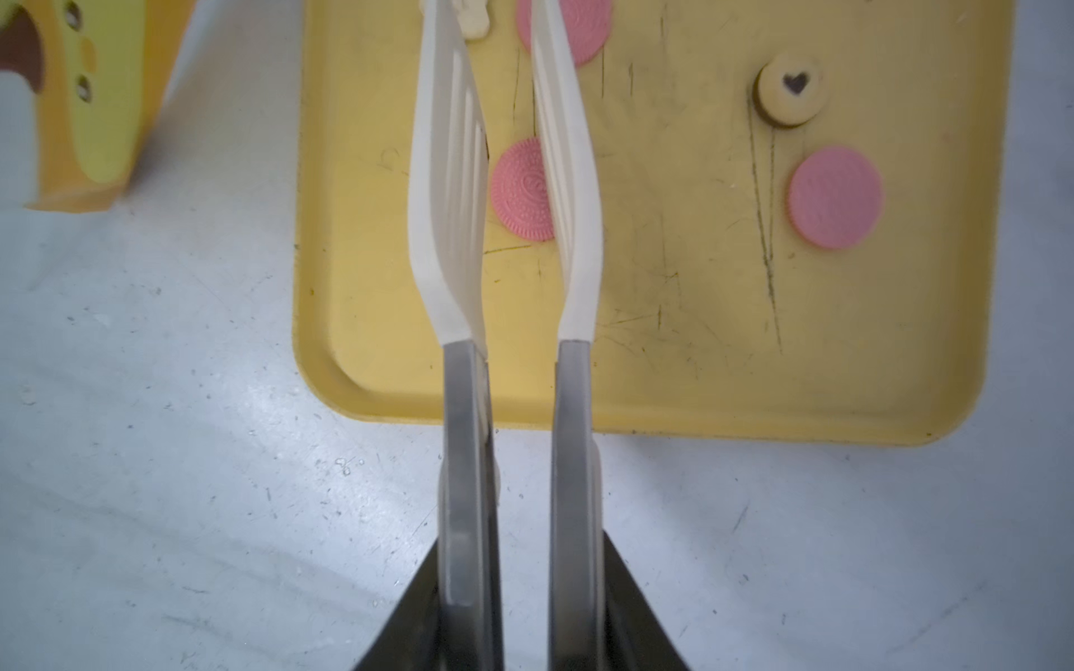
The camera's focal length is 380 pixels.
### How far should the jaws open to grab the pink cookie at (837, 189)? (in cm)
I'd put it at 4.4 centimeters.

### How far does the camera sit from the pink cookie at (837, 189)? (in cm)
About 17.2 centimeters from the camera.

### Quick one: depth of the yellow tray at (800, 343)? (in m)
About 0.178 meters from the camera.

